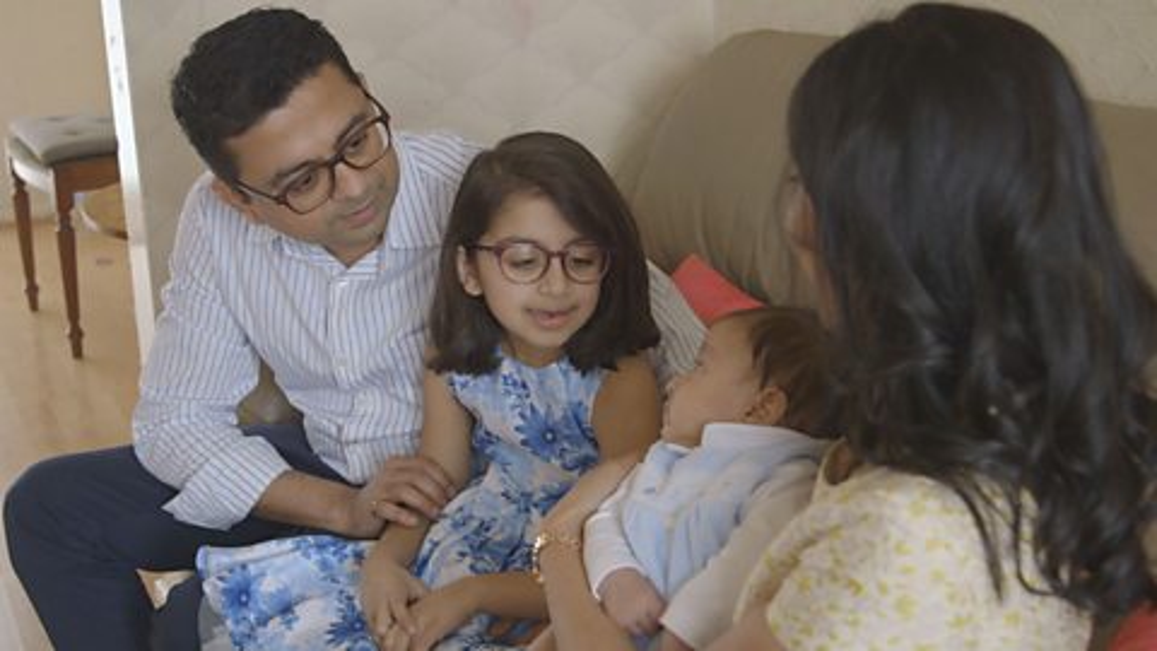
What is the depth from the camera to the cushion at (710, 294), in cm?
190.3
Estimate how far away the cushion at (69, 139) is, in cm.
406.2
